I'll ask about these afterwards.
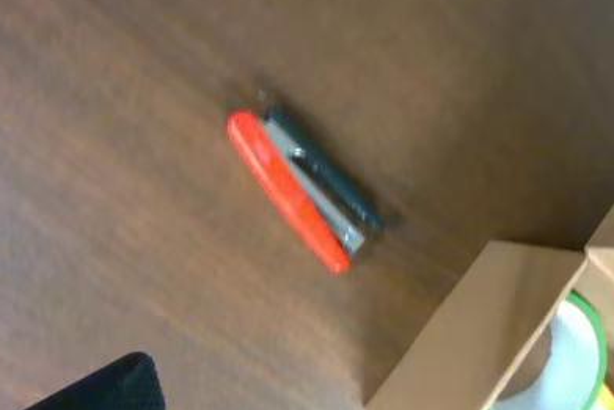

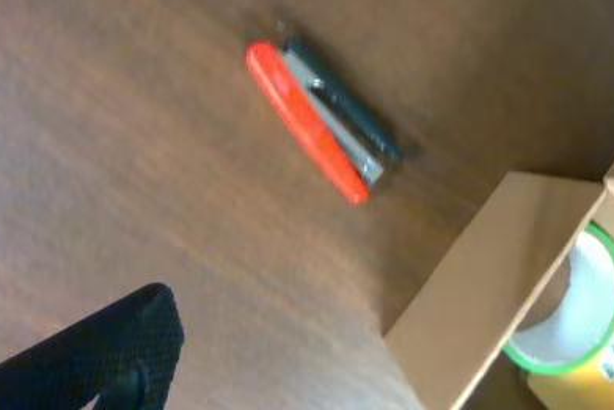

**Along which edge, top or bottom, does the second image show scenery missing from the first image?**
bottom

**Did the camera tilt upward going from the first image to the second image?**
no

